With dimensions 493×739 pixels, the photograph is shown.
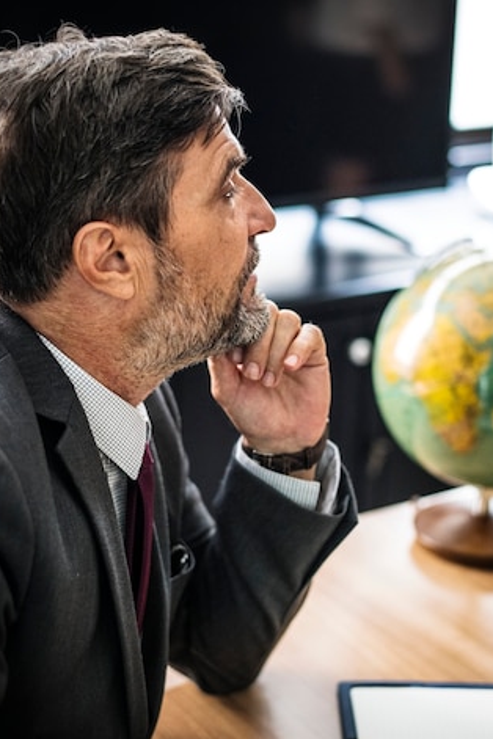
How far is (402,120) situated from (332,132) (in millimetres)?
204

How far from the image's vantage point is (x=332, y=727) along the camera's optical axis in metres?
1.26

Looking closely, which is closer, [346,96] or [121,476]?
[121,476]

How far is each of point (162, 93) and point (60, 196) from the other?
0.14 m

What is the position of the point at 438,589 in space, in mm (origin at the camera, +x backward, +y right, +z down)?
(-1497, 234, 267)

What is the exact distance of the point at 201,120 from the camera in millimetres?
1166

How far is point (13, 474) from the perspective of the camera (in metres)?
1.01

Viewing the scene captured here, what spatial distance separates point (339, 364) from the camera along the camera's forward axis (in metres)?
2.49

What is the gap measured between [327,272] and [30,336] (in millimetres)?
1486

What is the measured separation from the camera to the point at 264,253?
269cm

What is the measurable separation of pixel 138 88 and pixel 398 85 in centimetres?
165

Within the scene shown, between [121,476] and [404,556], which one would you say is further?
[404,556]

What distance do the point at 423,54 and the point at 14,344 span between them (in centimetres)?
181

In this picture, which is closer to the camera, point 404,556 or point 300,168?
point 404,556

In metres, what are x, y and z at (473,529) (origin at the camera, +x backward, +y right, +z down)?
(-1.60, 0.29, 0.21)

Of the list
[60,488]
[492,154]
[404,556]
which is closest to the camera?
[60,488]

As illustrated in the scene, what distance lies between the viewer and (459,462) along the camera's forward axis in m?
1.50

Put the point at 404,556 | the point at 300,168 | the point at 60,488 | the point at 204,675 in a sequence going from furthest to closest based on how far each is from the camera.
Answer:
1. the point at 300,168
2. the point at 404,556
3. the point at 204,675
4. the point at 60,488

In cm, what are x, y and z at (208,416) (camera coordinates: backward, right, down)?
(-233, -7, 9)

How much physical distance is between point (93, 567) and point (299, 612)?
1.39 ft

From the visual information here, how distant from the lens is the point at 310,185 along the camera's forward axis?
103 inches

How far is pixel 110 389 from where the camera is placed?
1219mm

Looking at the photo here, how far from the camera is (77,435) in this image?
111cm
